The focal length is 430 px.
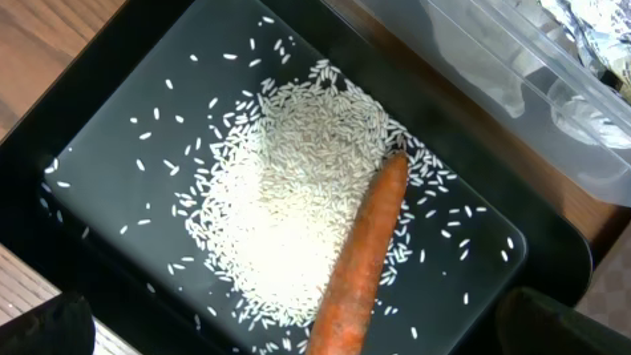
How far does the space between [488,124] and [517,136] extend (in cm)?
1.9

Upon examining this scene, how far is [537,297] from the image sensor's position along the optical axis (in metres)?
0.09

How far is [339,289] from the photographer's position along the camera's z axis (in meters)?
0.23

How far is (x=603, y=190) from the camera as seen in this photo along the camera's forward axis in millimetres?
252

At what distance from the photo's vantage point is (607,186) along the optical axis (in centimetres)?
24.2

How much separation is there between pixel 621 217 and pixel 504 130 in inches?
3.68

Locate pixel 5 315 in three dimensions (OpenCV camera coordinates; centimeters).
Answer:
(-17.2, 7.7, 23.2)

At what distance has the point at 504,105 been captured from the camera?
0.796 feet

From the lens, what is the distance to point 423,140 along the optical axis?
0.26 m

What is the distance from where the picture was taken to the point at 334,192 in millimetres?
246

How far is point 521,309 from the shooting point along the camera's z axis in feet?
0.30

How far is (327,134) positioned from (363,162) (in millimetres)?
26

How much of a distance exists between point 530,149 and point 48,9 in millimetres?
291

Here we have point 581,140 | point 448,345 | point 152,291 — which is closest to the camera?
point 581,140

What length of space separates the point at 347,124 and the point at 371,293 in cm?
9.4

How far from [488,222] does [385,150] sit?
0.250 feet

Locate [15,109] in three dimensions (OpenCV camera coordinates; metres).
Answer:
(-0.166, -0.037, 0.226)

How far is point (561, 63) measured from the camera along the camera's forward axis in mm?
166

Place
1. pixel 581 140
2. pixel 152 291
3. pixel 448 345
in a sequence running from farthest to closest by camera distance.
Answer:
pixel 448 345, pixel 152 291, pixel 581 140

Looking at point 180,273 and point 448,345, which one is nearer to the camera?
point 180,273

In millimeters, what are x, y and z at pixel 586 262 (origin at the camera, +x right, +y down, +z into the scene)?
(140, 44, 231)

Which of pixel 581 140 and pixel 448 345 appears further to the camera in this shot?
pixel 448 345

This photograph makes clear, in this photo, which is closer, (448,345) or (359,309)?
(359,309)
